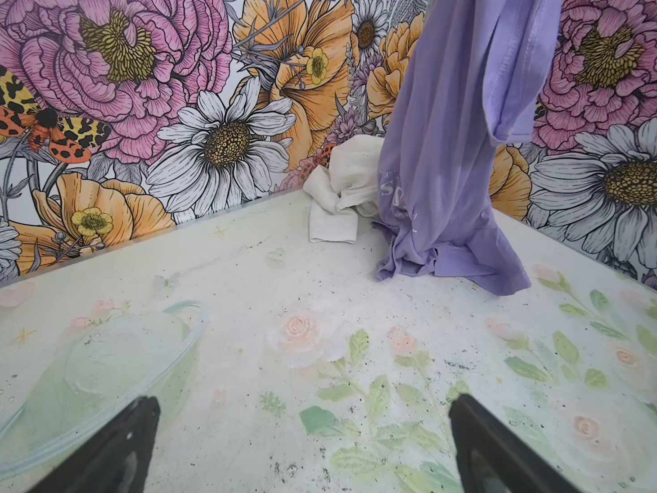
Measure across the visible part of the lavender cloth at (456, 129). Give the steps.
Actual size: about 20.1 cm
Edges: (390, 122), (530, 138)
Size in the image = sqrt((530 - 390)^2 + (138 - 122)^2) = 141 px
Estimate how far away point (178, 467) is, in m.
0.319
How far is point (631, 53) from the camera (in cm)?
52.6
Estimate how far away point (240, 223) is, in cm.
64.6
